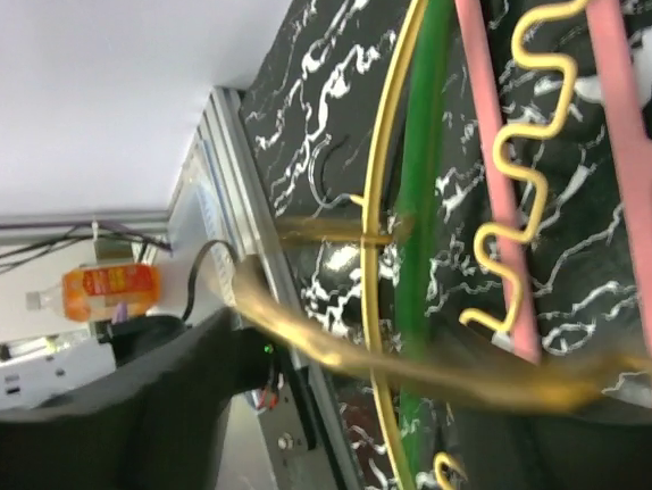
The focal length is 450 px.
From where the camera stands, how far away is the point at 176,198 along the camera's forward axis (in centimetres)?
68.4

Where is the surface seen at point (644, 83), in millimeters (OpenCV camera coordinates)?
(124, -63, 170)

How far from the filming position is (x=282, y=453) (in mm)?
440

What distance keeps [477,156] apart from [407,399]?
16.4 cm

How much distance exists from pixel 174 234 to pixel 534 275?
0.59 metres

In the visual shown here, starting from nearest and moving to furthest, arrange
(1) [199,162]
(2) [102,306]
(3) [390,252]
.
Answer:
1. (3) [390,252]
2. (1) [199,162]
3. (2) [102,306]

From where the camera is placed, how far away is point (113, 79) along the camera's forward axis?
0.48 m

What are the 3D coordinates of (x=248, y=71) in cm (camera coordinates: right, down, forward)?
(-9.0, -20.2, 52.4)

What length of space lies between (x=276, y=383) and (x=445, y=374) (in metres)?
0.33

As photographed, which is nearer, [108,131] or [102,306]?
[108,131]

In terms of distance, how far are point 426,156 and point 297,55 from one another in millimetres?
182

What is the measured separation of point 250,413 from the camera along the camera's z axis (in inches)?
20.19

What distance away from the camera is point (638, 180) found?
172 millimetres

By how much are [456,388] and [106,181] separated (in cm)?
62.8

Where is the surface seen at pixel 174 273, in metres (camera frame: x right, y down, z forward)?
(-0.241, 0.046, 0.714)

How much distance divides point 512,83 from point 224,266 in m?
0.40

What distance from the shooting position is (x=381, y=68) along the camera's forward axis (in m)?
0.29

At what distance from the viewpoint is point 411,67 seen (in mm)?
261

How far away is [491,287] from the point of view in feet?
0.77

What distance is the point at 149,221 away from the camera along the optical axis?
71.9cm

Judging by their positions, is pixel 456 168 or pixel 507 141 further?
pixel 456 168

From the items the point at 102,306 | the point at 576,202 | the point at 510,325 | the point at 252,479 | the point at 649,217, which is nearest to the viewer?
the point at 649,217
